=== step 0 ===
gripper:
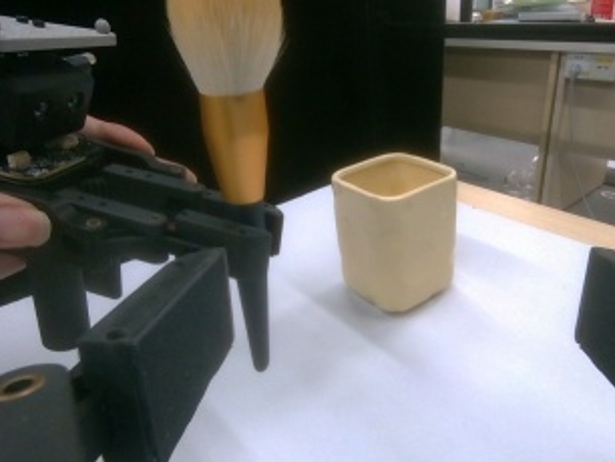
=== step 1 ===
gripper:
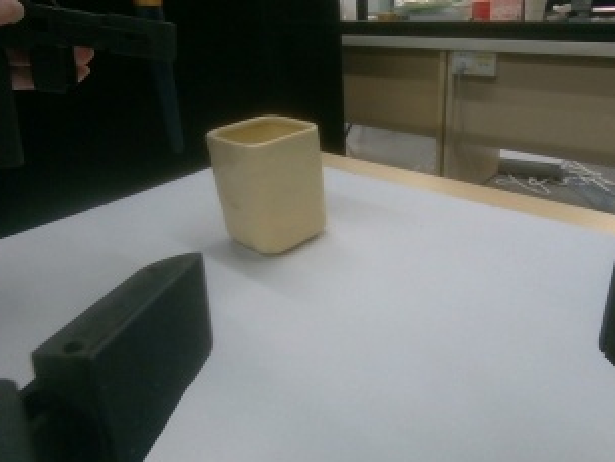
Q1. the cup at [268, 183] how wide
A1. The cup at [268, 183]: about 9.7 cm.

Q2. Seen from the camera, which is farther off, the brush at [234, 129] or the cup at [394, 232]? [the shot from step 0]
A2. the cup

